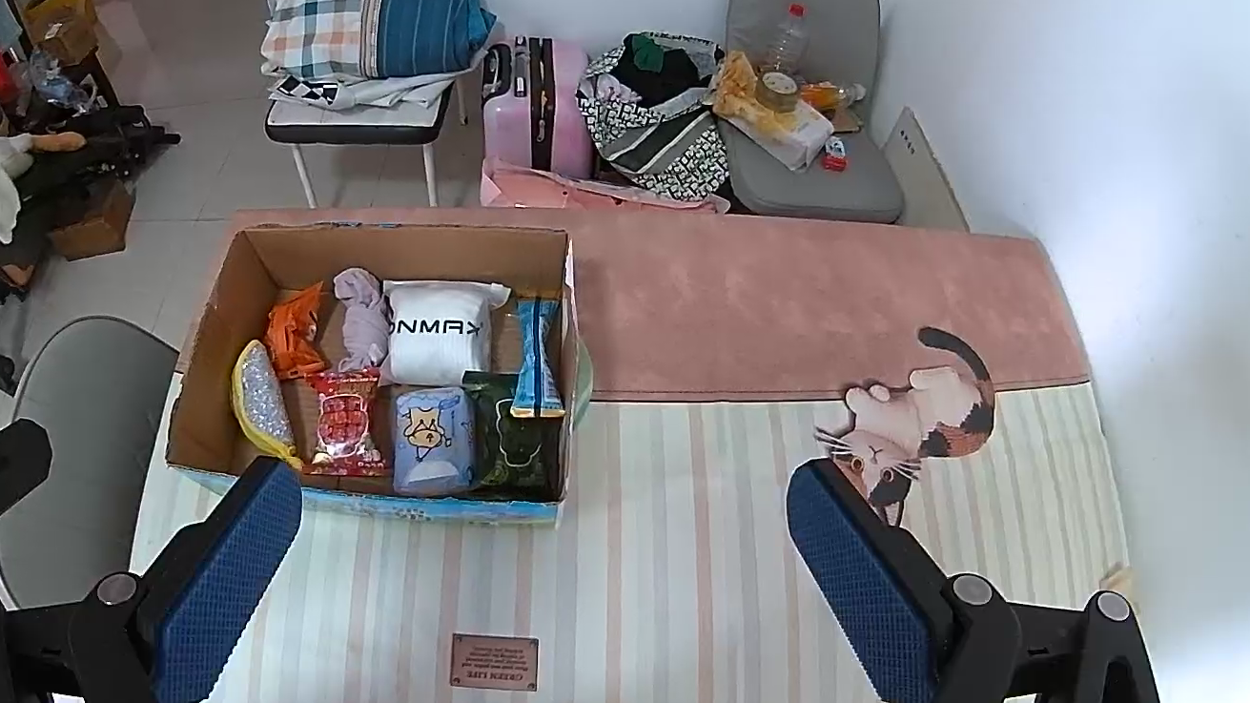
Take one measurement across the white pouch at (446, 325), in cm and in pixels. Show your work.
True size ≈ 9.9 cm
Edges: (446, 385), (447, 282)
Size in pixels = sqrt((447 - 446)^2 + (385 - 282)^2) = 103 px
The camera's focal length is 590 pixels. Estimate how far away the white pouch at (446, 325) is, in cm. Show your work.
Distance from the camera = focal length * true size / size in pixels = 590 * 9.9 / 103 = 56.7 cm
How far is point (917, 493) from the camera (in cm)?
49.7
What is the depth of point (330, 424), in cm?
49.8
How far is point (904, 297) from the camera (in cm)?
62.7
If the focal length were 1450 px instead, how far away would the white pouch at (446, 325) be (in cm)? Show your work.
Distance from the camera = focal length * true size / size in pixels = 1450 * 9.9 / 103 = 139.4 cm
